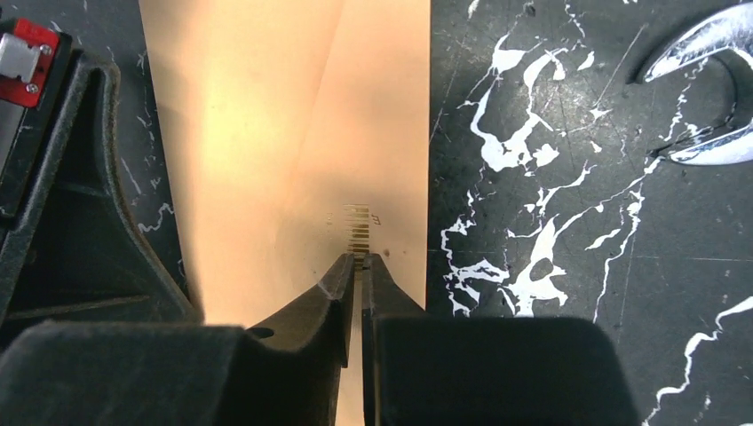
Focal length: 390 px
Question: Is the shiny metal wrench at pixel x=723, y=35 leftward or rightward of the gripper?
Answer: In the photo, the shiny metal wrench at pixel x=723, y=35 is found to the right of the gripper.

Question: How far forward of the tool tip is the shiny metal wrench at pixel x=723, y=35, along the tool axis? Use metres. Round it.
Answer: Along the gripper's pointing direction, the shiny metal wrench at pixel x=723, y=35 lies ahead of the fingertips by 0.02 metres.

